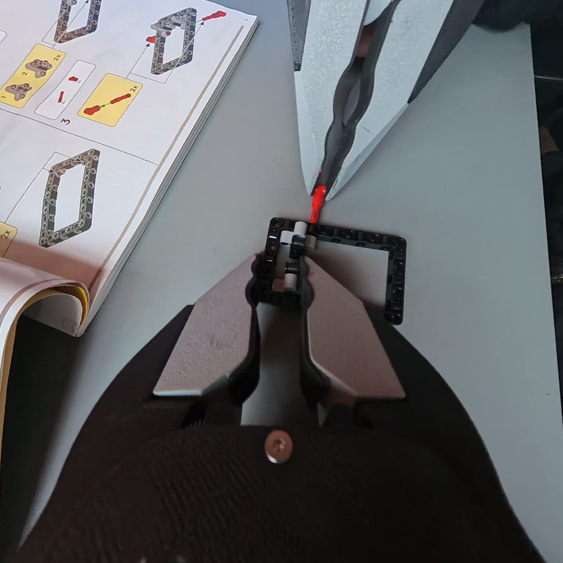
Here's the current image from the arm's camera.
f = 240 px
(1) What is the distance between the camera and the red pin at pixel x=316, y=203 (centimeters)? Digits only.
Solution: 15.6
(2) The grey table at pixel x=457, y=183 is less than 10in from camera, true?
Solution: Yep.
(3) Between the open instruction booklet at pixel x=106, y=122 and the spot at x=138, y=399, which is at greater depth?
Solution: open instruction booklet at pixel x=106, y=122
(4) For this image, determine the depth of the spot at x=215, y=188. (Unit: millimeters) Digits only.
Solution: 164
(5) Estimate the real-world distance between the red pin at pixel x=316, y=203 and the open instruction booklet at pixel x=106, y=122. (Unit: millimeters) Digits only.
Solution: 160
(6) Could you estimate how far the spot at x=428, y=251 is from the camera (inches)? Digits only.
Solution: 6.2
